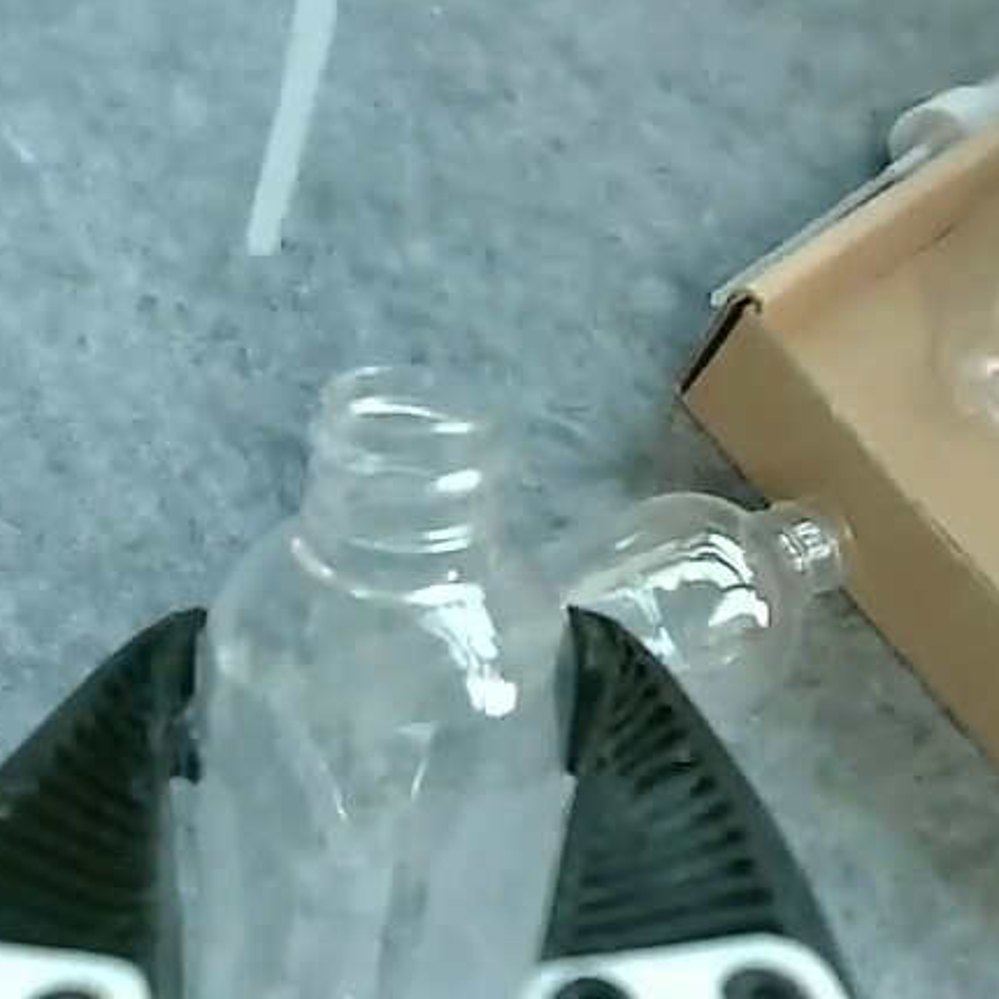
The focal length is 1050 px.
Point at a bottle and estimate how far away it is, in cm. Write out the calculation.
Position in the image: (384, 672)
Opposite edges: (198, 684), (568, 684)
Span in pixels = 568 - 198 = 370 px
Actual span ≈ 4.2 cm
Distance = focal length · actual span / span in pixels = 1050 · 4.2 / 370 = 11.9 cm
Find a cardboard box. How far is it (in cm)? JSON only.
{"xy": [993, 609], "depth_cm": 19.5}
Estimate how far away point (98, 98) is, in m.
0.269
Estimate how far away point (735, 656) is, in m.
0.219
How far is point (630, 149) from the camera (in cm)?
27.4
